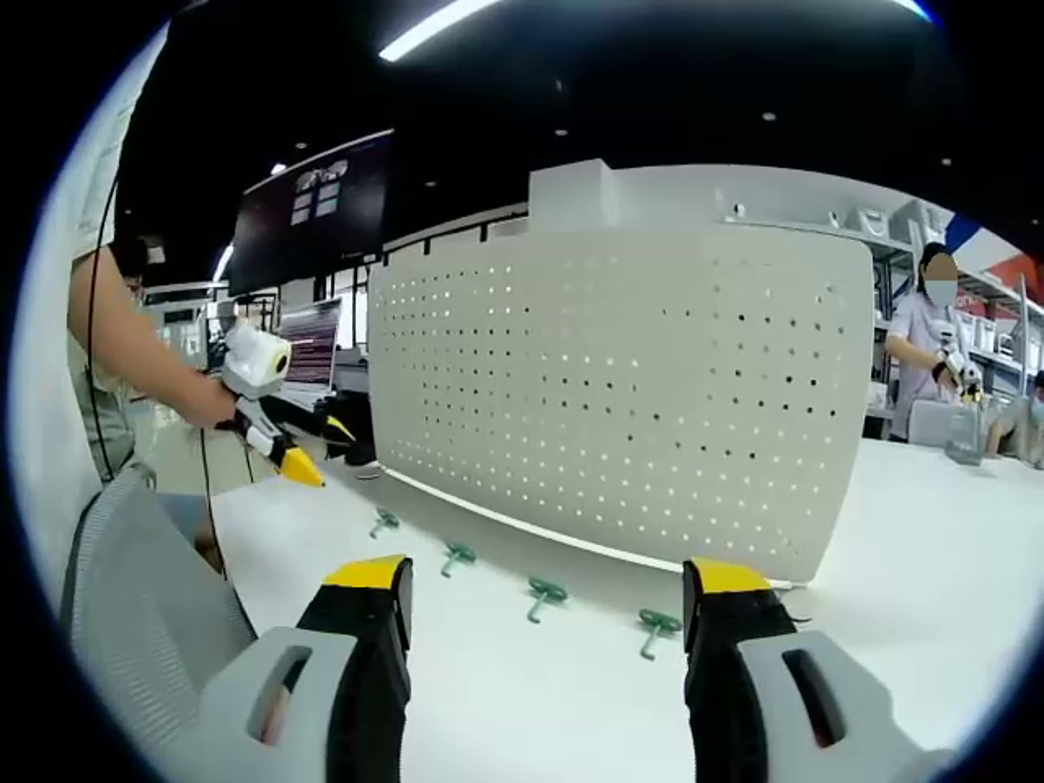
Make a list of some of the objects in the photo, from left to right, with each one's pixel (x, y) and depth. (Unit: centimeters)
1. black monitor: [322, 214]; 62.0 cm
2. green hook: [457, 552]; 37.2 cm
3. green hook: [545, 591]; 31.2 cm
4. green hook: [656, 622]; 25.9 cm
5. white pegboard: [666, 397]; 32.4 cm

